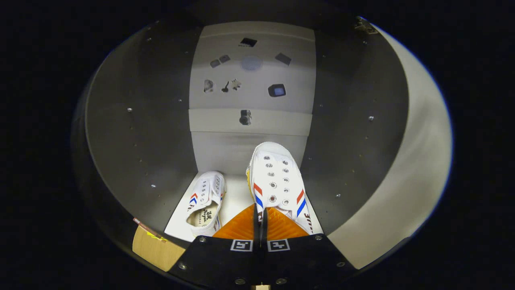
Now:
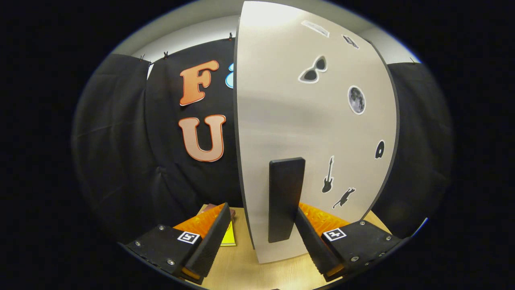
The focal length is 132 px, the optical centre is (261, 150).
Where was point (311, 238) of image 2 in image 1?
on the gripper
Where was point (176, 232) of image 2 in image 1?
on the gripper
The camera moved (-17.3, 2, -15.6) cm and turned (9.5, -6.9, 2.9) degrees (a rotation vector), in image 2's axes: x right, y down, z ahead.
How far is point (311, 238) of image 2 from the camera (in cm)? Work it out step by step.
In image 1: it moves with the camera, so can't triangulate
Depth ≈ 7.7 cm
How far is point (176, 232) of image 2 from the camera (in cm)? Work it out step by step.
In image 1: it moves with the camera, so can't triangulate
Depth ≈ 6.3 cm
